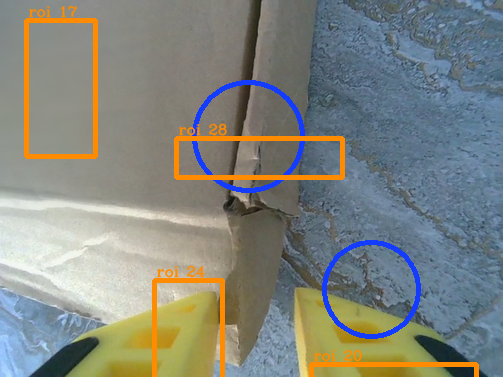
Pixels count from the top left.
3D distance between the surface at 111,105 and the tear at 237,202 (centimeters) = 6.4
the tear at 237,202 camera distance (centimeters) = 8.8
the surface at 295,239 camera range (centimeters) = 13.2
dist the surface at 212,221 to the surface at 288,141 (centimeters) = 4.2
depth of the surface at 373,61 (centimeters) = 12.9
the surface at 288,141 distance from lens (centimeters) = 11.2
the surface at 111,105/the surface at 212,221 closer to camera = surface at 212,221
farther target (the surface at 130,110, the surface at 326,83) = surface at 326,83
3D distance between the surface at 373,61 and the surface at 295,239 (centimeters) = 8.2
